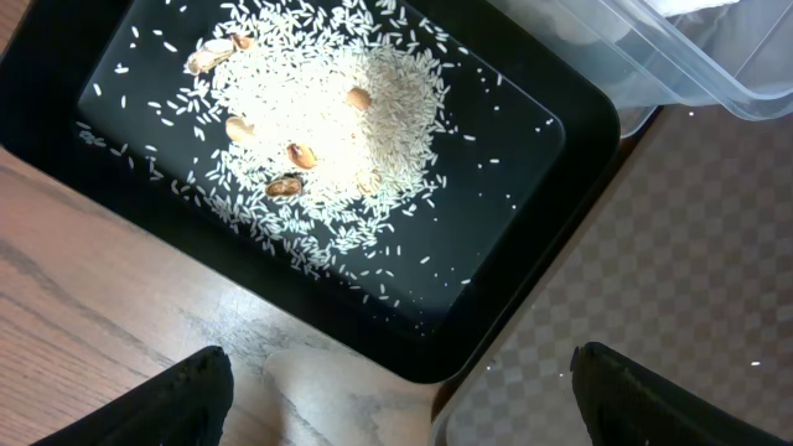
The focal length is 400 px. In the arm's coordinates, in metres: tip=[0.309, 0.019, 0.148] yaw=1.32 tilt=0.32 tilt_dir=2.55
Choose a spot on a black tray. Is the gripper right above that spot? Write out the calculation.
Black tray: pixel (65, 35)
Where the gripper would land: (370, 240)
Offset right in the image ≈ -0.148 m
Offset up in the image ≈ 0.108 m
Image right, in the arm's axes = (cos(yaw), sin(yaw)) = (cos(1.32), sin(1.32)) = (0.248, 0.969)
Image up, in the arm's axes = (-sin(yaw), cos(yaw)) = (-0.969, 0.248)
Move = offset right × image right + offset up × image up = -0.148 × (0.248, 0.969) + 0.108 × (-0.969, 0.248) = (-0.141, -0.117) m
New position = tip + move = (0.309, 0.019) + (-0.141, -0.117) = (0.168, -0.098) m
Distance to move = √((-0.141)² + (-0.117)²) = 0.183 m
Lined up (within 0.02 m)? 0.183 ≥ 0.02, so no
